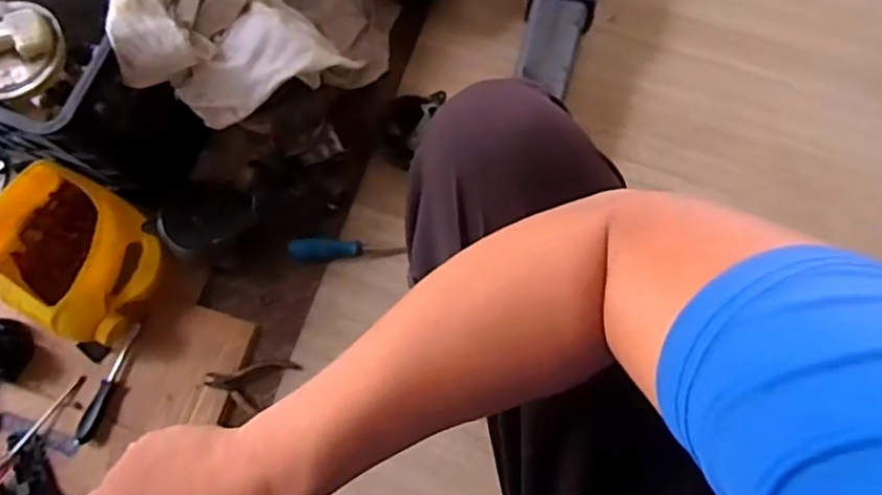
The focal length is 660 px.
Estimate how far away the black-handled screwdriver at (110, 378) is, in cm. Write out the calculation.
Edges: (137, 324), (79, 446)
True size across the line of sight ≈ 17.0 cm
Apparent size = √((137 − 79)² + (446 − 324)²) = 135 px
Distance = focal length × true size ÷ apparent size = 660 × 17.0 ÷ 135 = 83.1 cm
